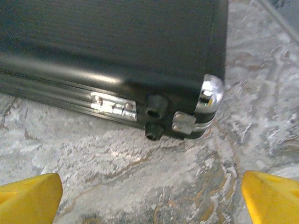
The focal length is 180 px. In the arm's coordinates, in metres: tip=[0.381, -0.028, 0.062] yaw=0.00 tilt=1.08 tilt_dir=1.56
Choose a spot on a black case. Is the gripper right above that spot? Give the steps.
Black case: at (117, 46)
Where the gripper would land: (151, 198)
Error right in the picture ≈ -0.020 m
Error up in the picture ≈ 0.071 m
Picture right, in the arm's axes = (cos(yaw), sin(yaw)) = (cos(0.00), sin(0.00)) = (1.000, 0.000)
Picture up, in the arm's axes = (-sin(yaw), cos(yaw)) = (0.000, 1.000)
Move = error right × picture right + error up × picture up = -0.020 × (1.000, 0.000) + 0.071 × (0.000, 1.000) = (-0.020, 0.071) m
New position = tip + move = (0.381, -0.028) + (-0.020, 0.071) = (0.361, 0.043) m
Distance to move = √((-0.020)² + 0.071²) = 0.074 m
Lined up (within 0.02 m)? 0.074 ≥ 0.02, so no
